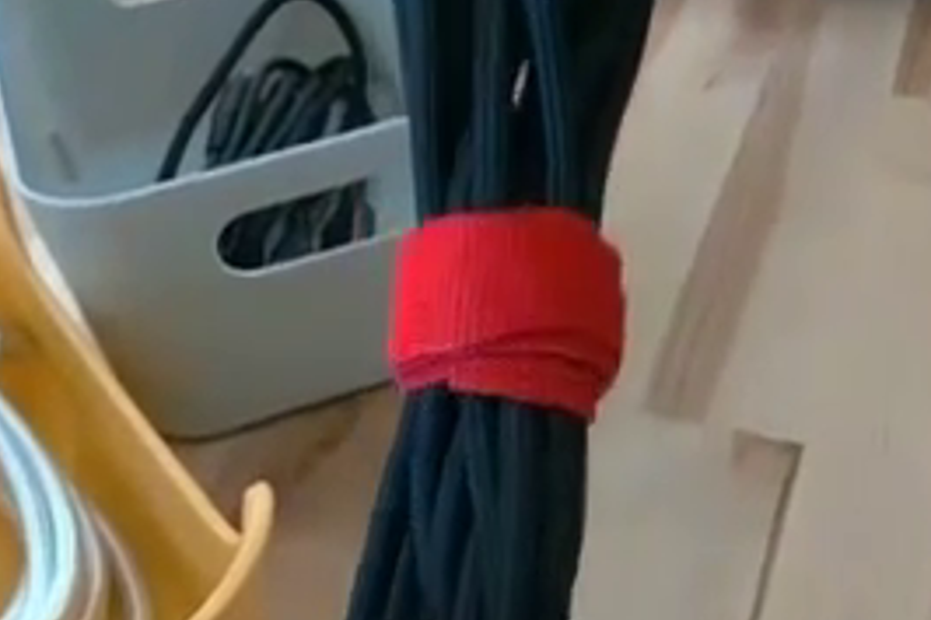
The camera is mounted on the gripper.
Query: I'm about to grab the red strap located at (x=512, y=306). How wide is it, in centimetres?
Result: Around 2.0 centimetres.
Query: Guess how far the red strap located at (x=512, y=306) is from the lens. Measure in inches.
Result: Around 3.6 inches.
